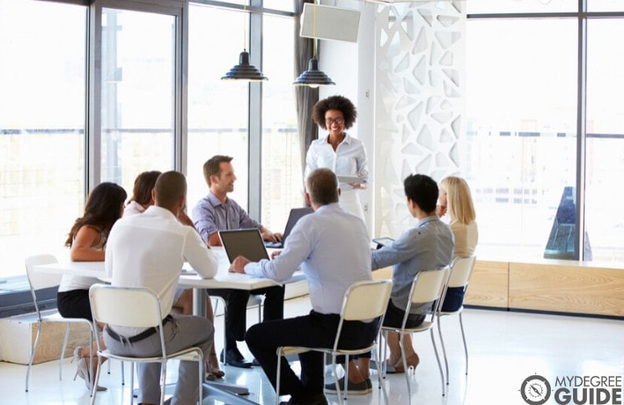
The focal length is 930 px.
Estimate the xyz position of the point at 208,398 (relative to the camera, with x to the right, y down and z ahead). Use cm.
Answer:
(-60, 112, 531)

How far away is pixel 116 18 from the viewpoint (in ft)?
22.6

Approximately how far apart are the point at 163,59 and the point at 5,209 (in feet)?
6.19

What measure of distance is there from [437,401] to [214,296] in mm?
1599

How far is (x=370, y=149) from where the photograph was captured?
8.88 m

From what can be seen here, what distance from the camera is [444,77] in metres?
8.68

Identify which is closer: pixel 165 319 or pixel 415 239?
pixel 165 319

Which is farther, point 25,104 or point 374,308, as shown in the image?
point 25,104

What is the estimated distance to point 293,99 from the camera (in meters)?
8.72

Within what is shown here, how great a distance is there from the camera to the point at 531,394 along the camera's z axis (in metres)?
5.50

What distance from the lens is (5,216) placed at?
6169mm

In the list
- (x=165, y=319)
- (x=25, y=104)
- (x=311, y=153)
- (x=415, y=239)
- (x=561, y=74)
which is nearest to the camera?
(x=165, y=319)

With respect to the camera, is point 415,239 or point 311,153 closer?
point 415,239

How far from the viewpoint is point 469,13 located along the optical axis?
913 centimetres

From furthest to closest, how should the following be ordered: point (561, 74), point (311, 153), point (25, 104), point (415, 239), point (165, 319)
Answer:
point (561, 74) > point (311, 153) > point (25, 104) > point (415, 239) > point (165, 319)

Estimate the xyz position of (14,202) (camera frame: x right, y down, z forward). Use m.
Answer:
(-2.00, 0.00, 6.22)

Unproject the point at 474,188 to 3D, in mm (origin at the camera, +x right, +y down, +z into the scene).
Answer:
(1660, -139, 9472)

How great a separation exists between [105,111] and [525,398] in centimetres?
360

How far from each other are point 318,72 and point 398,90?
7.02 feet

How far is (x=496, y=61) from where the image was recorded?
9.24 m

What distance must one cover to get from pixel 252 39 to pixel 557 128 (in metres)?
3.12

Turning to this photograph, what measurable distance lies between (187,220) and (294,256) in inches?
47.2

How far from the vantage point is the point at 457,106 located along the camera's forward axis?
866 centimetres
